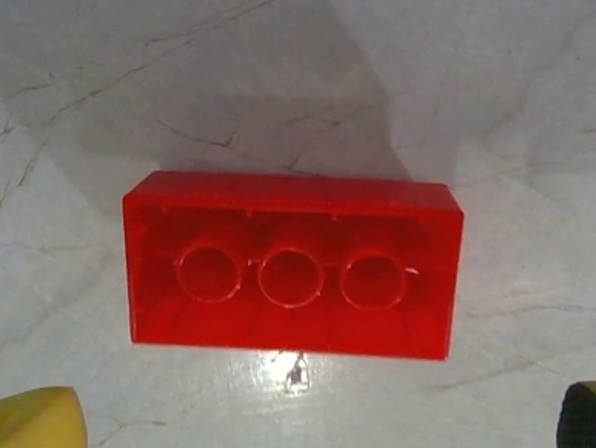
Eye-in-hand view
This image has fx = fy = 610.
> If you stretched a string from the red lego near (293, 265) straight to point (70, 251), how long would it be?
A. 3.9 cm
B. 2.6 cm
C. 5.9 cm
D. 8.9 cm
C
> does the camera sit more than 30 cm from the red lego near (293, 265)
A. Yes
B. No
B
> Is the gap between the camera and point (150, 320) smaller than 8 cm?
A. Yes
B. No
B
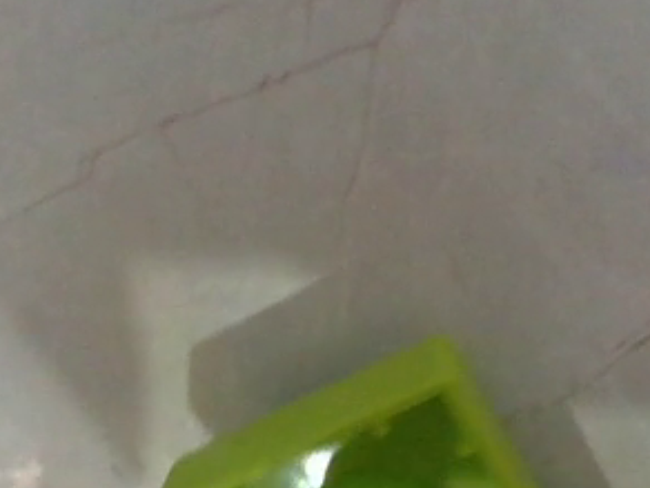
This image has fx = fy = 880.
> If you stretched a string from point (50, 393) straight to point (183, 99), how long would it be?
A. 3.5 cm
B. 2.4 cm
A
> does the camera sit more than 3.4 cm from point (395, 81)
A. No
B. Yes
B
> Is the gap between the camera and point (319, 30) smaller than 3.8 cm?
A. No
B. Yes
A
